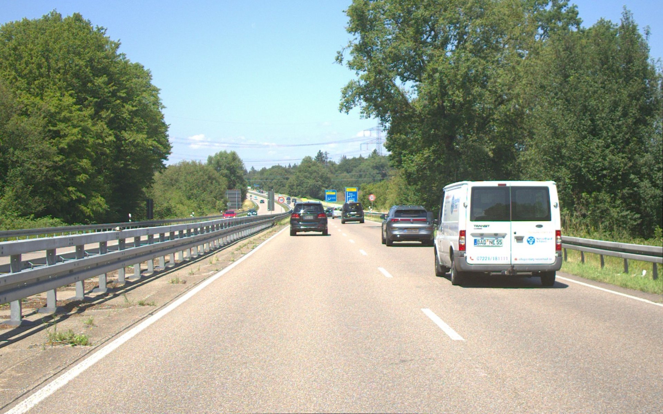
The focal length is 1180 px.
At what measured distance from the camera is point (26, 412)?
885 centimetres

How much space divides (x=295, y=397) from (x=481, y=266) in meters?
11.3

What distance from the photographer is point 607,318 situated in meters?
16.5

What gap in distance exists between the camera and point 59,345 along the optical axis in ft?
39.9

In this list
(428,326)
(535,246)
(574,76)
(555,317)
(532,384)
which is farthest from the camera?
(574,76)

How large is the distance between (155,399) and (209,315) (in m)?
7.59

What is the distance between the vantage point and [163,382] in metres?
10.5

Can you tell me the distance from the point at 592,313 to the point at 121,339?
731cm

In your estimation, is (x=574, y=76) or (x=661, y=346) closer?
(x=661, y=346)

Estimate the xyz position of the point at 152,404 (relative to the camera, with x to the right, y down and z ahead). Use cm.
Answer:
(-138, 156, 920)

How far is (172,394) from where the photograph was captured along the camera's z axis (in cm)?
963

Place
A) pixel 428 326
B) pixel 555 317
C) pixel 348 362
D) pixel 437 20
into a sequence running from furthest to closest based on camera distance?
pixel 437 20, pixel 555 317, pixel 428 326, pixel 348 362

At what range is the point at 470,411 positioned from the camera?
29.2ft

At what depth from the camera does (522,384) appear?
10.3 meters

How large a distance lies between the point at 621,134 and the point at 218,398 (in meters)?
37.0

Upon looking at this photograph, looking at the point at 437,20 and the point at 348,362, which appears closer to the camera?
the point at 348,362

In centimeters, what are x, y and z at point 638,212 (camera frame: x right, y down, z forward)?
(1168, 36, 4475)

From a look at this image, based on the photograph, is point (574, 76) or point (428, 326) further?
point (574, 76)

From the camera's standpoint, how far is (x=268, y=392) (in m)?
9.75

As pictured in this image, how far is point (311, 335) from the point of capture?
14123 millimetres

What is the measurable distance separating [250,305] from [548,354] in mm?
7135

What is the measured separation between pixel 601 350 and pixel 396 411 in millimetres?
4579

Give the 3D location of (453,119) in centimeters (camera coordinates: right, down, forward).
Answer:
(819, -550, 7816)
